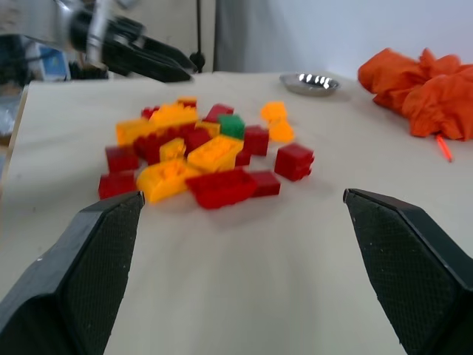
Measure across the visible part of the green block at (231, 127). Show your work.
Real size ≈ 3.1 cm
Edge pixels: (220, 127), (244, 127)
Apparent size = 244 - 220 = 24 px
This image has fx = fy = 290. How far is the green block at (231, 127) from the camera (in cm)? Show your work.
Depth = focal length · real size / apparent size = 290 · 3.1 / 24 = 37.5 cm
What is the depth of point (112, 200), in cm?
8.6
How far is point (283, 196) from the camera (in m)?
0.301
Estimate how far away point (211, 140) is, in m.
0.326
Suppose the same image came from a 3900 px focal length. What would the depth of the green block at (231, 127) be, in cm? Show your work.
Depth = focal length · real size / apparent size = 3900 · 3.1 / 24 = 503.8 cm
